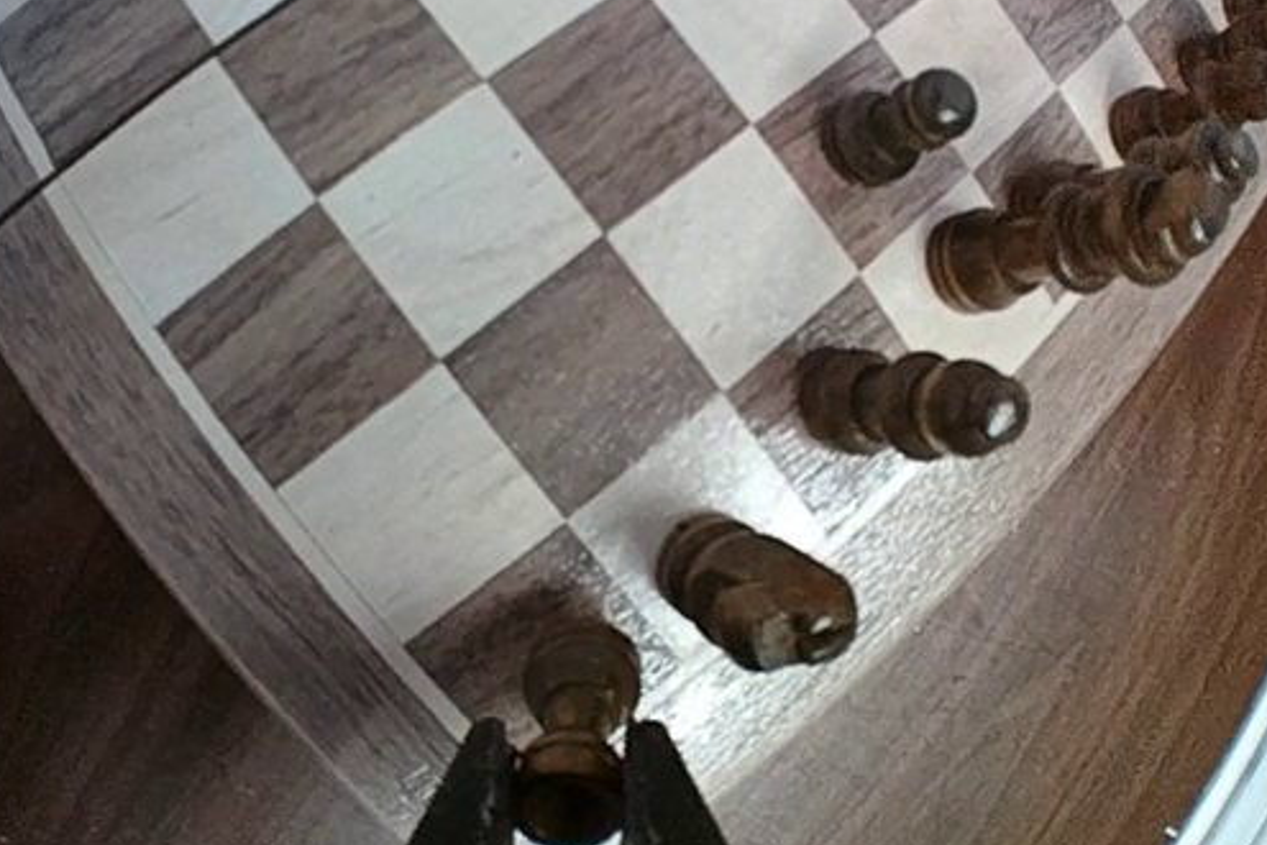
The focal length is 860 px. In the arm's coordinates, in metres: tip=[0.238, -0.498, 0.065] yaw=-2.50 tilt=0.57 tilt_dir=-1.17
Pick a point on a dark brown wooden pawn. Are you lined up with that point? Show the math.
Dark brown wooden pawn: at (932, 408)
Spot straight below the gripper: (570, 758)
Error right in the image ~ 0.044 m
Error up in the image ~ 0.042 m
Image right, in the arm's axes = (cos(yaw), sin(yaw)) = (cos(-2.50), sin(-2.50)) = (-0.801, -0.598)
Image up, in the arm's axes = (-sin(yaw), cos(yaw)) = (0.598, -0.801)
Move = error right * image right + error up * image up = 0.044 * (-0.801, -0.598) + 0.042 * (0.598, -0.801) = (-0.010, -0.060) m
Target = tip + move = (0.238, -0.498) + (-0.010, -0.060) = (0.228, -0.558) m
Length of the move = sqrt((-0.010)**2 + (-0.060)**2) = 0.061 m
Lined up (within 0.02 m)? 0.061 >= 0.02, so no
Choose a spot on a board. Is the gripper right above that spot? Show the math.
Board: at (415, 24)
Spot straight below the gripper: (570, 758)
Error right in the image ~ -0.020 m
Error up in the image ~ 0.100 m
Image right, in the arm's axes = (cos(yaw), sin(yaw)) = (cos(-2.50), sin(-2.50)) = (-0.801, -0.598)
Image up, in the arm's axes = (-sin(yaw), cos(yaw)) = (0.598, -0.801)
Move = error right * image right + error up * image up = -0.020 * (-0.801, -0.598) + 0.100 * (0.598, -0.801) = (0.076, -0.068) m
Target = tip + move = (0.238, -0.498) + (0.076, -0.068) = (0.314, -0.566) m
Length of the move = sqrt(0.076**2 + (-0.068)**2) = 0.102 m
Lined up (within 0.02 m)? 0.102 >= 0.02, so no
